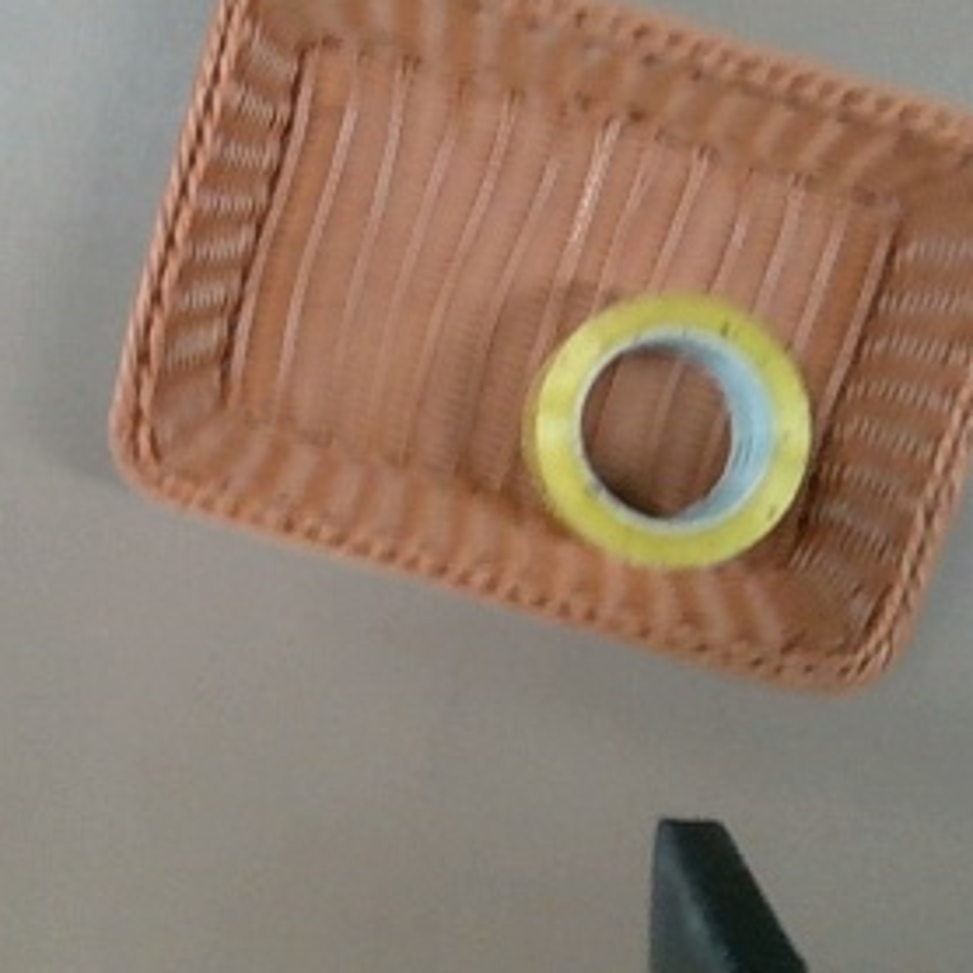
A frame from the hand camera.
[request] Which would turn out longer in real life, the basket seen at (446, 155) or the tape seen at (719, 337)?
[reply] the basket
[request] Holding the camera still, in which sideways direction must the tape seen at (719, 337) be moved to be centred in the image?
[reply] left
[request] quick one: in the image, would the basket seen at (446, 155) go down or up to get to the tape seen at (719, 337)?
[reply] down
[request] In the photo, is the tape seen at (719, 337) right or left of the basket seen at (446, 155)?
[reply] right
